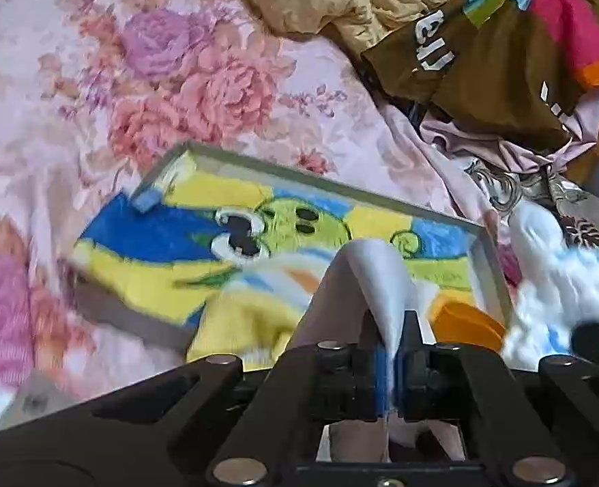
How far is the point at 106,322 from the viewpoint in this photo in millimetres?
364

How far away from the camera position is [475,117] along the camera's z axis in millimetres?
646

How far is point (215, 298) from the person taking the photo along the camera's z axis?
0.324m

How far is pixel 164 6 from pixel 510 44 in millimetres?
500

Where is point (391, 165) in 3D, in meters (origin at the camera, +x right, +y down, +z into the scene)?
(0.121, -0.102, 0.662)

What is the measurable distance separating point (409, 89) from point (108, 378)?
0.589 m

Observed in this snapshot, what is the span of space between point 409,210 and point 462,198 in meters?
0.089

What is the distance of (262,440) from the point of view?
0.072 metres

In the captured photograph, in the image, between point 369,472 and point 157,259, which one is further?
point 157,259

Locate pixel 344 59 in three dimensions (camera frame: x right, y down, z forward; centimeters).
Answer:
(6.5, -28.3, 75.4)

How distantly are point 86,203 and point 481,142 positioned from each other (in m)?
0.509

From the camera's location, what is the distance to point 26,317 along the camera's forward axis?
12.99 inches

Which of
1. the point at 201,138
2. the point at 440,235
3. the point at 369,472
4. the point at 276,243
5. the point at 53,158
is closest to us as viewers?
the point at 369,472

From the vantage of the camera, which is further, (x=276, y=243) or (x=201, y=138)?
(x=201, y=138)

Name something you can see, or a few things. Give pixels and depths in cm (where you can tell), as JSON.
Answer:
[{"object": "brown multicoloured shirt", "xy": [529, 52], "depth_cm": 60.7}, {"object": "pink floral bedspread", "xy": [112, 86], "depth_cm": 59.6}, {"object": "striped yellow sock", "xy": [242, 311], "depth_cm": 32.2}, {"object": "shallow grey tray", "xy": [484, 257], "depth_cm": 53.4}, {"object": "blue-and-yellow cartoon towel", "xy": [222, 236], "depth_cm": 49.0}, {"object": "white fluffy cloth", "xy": [576, 291]}]

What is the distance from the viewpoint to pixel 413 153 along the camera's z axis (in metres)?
0.669

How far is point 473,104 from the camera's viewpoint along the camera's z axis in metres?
0.649

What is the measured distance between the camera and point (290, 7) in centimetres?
69.3
